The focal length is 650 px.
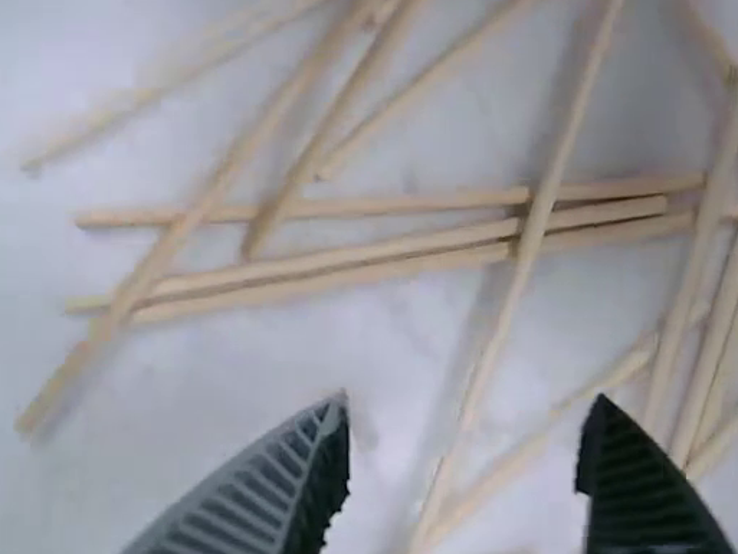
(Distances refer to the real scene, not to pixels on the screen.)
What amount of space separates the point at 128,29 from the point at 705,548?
203 millimetres

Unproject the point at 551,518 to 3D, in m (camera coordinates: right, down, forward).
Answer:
(0.060, 0.080, 0.211)

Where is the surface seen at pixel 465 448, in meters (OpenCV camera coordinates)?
(0.032, 0.056, 0.211)

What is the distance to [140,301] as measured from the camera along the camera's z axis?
218mm

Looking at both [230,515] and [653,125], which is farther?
[653,125]

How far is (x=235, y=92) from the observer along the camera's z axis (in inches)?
8.02

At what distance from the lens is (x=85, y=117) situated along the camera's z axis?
212 mm

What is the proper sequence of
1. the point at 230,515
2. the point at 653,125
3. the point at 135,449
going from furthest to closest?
1. the point at 135,449
2. the point at 653,125
3. the point at 230,515

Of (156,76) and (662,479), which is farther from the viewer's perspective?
(156,76)

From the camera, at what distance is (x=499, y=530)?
0.214 metres

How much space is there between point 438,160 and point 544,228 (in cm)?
3.8

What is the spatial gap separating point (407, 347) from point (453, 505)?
0.056 meters

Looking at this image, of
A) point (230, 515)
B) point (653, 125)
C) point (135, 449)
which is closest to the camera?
point (230, 515)

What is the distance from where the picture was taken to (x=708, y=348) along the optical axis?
0.639ft

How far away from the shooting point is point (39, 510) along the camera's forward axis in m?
0.236

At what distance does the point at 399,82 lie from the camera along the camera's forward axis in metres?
0.196

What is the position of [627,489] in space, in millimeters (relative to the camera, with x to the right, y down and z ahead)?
(40, 33, 99)

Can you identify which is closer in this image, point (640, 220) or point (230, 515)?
point (230, 515)

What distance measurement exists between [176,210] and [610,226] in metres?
0.136

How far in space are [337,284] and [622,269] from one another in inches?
3.46

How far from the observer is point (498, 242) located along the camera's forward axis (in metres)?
0.199

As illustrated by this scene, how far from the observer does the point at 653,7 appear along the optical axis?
0.183 meters

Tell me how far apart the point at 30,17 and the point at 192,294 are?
99mm
